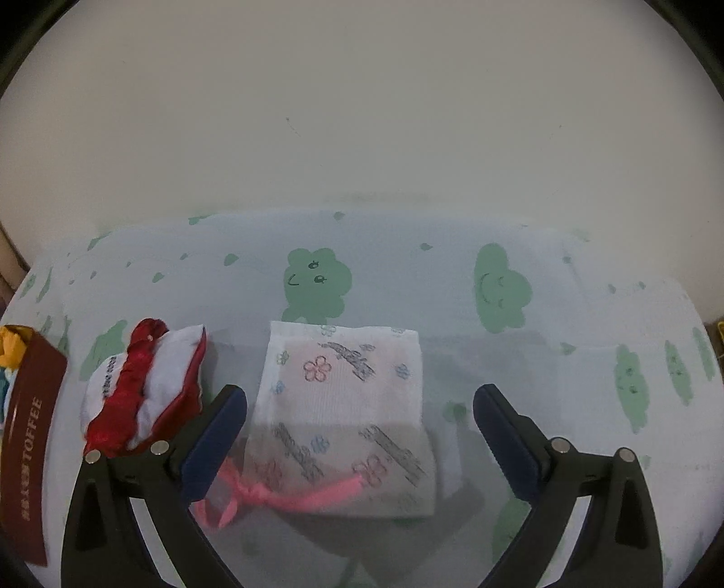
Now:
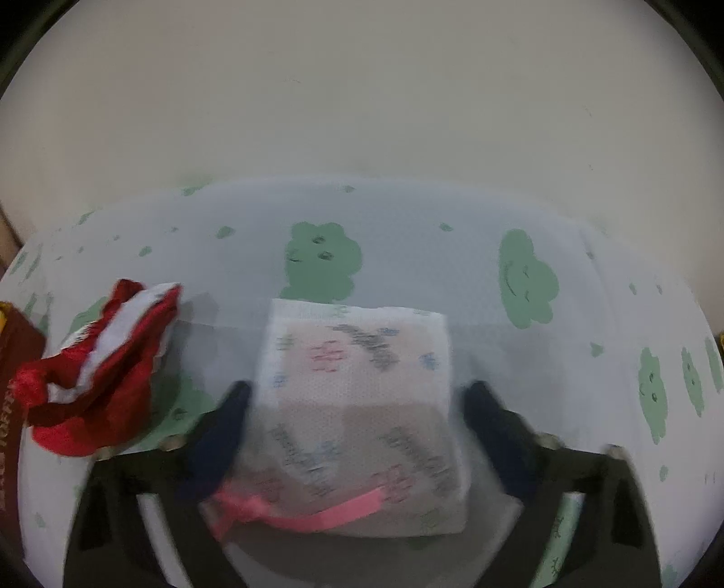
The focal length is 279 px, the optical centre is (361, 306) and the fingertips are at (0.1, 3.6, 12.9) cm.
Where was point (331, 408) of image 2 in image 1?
[321, 410]
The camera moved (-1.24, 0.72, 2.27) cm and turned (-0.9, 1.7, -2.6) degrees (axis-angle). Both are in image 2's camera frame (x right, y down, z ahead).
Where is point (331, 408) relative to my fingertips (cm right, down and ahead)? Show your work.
Match in image 1: (321, 410)
Lens distortion: small
With the camera's turn undone = (321, 410) rotated by (0.9, -1.7, 2.6) degrees = (308, 403)
Disparity in x = 308 − 331 = -23 px
Pixels from centre = 308 − 361 = -53 px
Depth = (focal length × move right − pixels from centre × move ahead) / disparity = (279 × (-1.24) − (-53) × 2.27) / (-23) = (-345.96 − (-120.31)) / (-23) = -225.65 / (-23) = 9.8 cm
Right of the camera ≈ -1.1 cm
Down from the camera ≈ 3.8 cm
Offset = (right, down, depth) − fingertips = (-1.1, 3.8, 9.8) − (0.1, 3.6, 12.9) = (-1.2, 0.2, -3.1) cm
Would closing now pinch that exact spot? maybe
